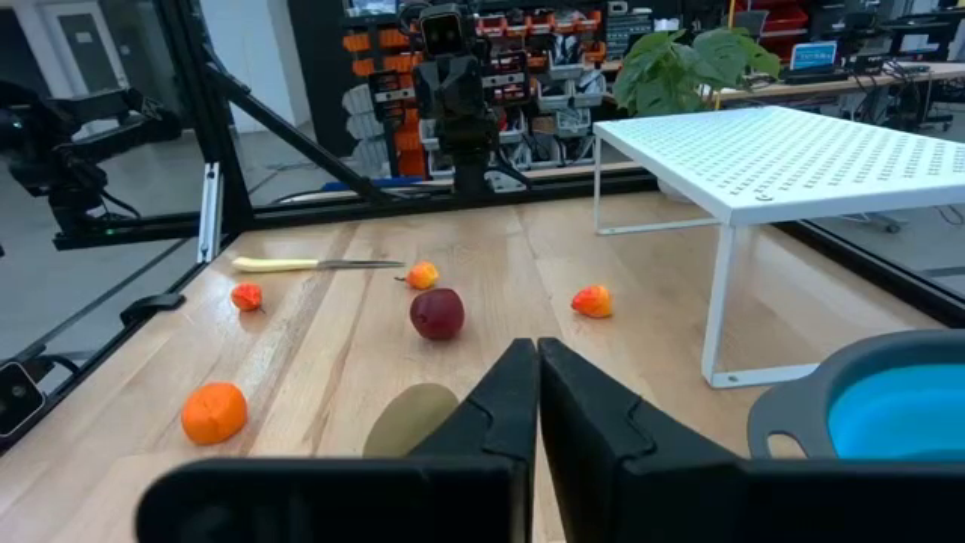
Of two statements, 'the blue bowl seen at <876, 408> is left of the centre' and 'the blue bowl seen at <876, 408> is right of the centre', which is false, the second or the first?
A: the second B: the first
B: the first
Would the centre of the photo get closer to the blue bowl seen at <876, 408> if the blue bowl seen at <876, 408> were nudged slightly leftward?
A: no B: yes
B: yes
